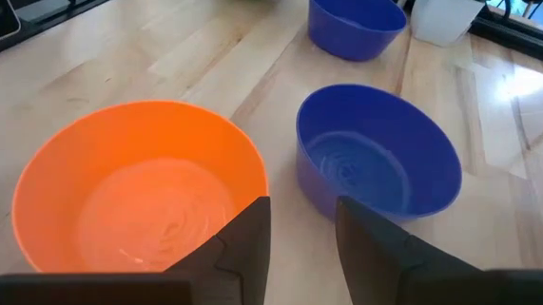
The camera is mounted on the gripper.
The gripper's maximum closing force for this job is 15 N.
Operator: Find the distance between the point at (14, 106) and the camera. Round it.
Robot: 22 centimeters.
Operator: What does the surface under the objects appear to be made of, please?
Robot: Wood
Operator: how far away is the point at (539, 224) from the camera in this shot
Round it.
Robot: 25 centimeters.
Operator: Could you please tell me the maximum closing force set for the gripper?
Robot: The maximum closing force is 15 N.
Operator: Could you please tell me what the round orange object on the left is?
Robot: A bowl
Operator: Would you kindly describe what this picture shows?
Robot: An orange bowl and two blue bowls sit on a light wooden surface, with dark gripper fingers at the bottom edge and a white container in the background.
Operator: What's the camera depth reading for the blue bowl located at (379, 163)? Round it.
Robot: 25 centimeters.
